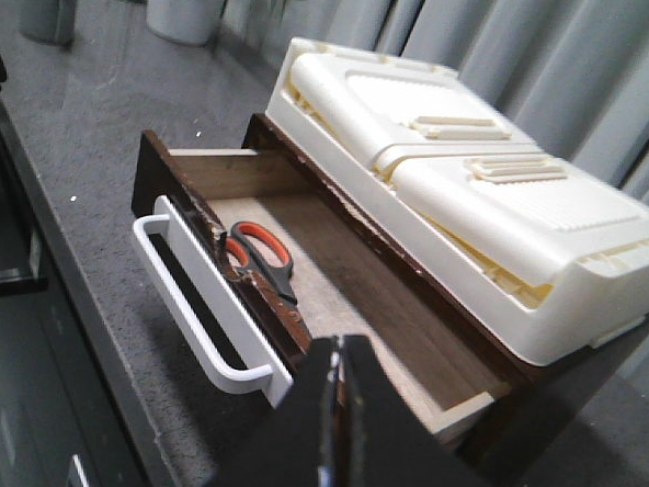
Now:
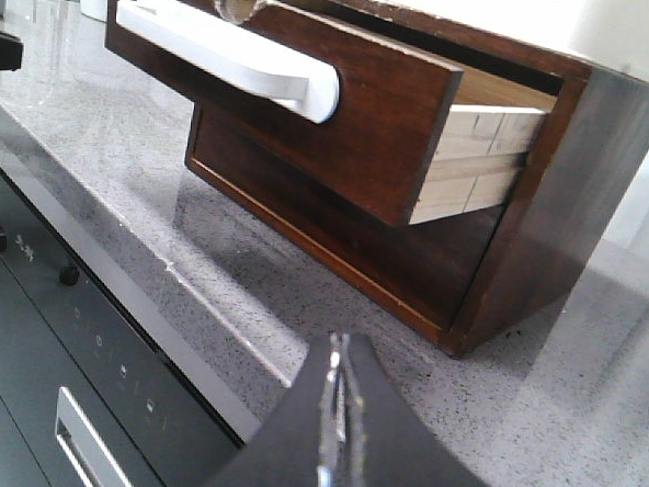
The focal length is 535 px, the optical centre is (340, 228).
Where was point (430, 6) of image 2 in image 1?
[414, 253]
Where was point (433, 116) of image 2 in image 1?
hidden
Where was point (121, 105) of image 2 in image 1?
hidden
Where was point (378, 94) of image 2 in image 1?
hidden
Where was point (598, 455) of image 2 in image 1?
out of view
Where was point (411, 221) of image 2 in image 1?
out of view
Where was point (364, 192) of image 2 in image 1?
out of view
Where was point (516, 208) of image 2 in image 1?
hidden
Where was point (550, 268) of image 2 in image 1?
[511, 467]
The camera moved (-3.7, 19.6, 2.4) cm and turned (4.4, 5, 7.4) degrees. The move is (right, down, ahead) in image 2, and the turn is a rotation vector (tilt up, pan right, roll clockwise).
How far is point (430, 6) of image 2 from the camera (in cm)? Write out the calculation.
Match in image 1: (414, 253)
Lens distortion: small
With the camera's turn undone = (414, 253) rotated by (-4.4, -5, -7.4) degrees = (373, 287)
Disparity in y = 287 - 6 = 281 px
Pixels from centre = 287 - 228 = 59 px
Depth = (focal length * move down - pixels from centre * move ahead) / disparity = (535 * 19.6 - 59 * 2.4) / 281 = (10486 - 141.6) / 281 = 10344.4 / 281 = 36.8 cm
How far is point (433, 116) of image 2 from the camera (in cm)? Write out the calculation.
Match in image 1: hidden, so can't triangulate
Estimated depth ≈ 24.2 cm
